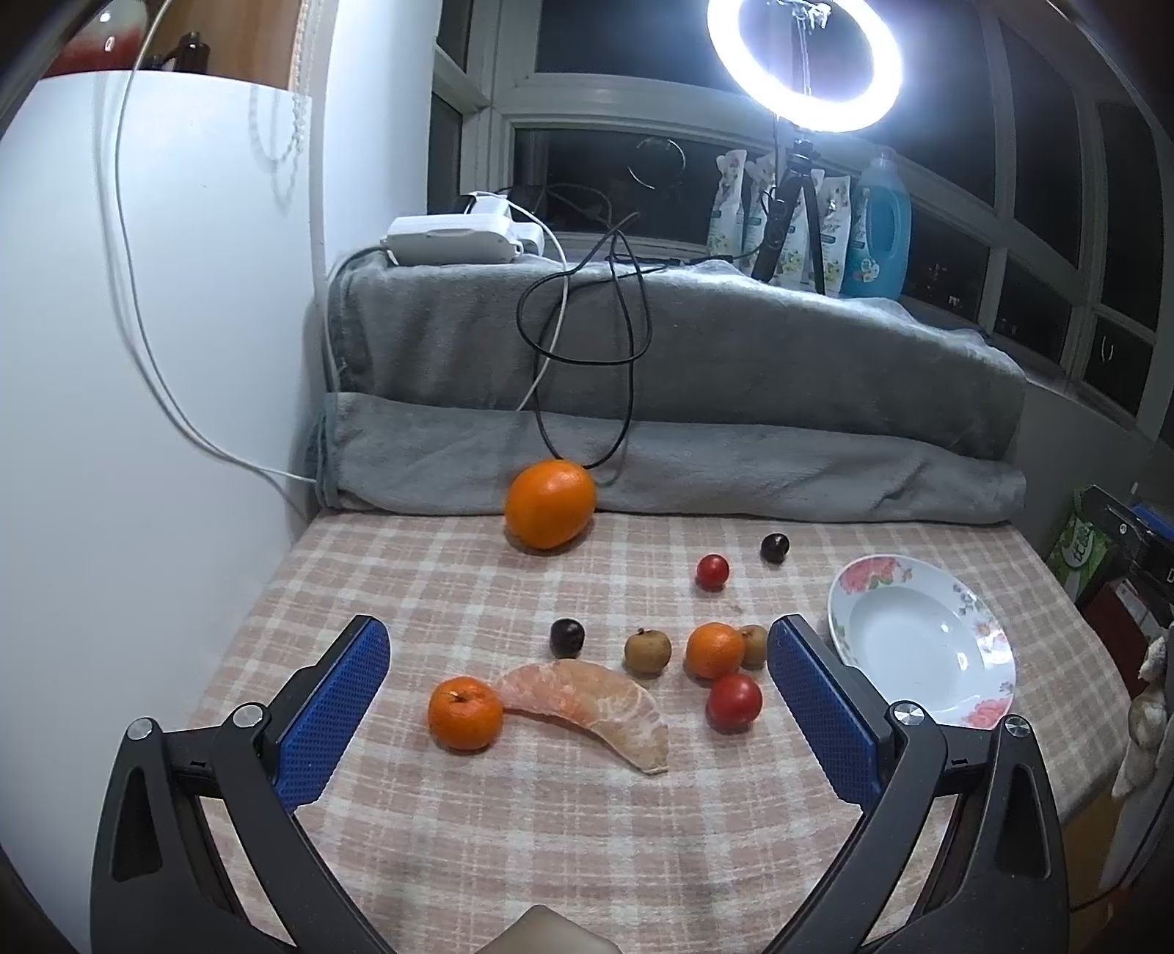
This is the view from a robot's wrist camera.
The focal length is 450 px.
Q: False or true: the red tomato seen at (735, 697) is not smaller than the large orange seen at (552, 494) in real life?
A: false
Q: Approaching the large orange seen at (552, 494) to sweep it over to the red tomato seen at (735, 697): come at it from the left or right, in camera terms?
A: left
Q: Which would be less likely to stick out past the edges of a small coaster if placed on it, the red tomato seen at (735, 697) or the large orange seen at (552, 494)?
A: the red tomato
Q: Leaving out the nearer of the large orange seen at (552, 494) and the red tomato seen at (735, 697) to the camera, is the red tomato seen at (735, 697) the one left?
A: no
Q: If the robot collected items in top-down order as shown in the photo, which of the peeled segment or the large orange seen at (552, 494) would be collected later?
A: the peeled segment
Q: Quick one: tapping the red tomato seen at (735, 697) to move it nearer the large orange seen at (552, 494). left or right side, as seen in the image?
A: right
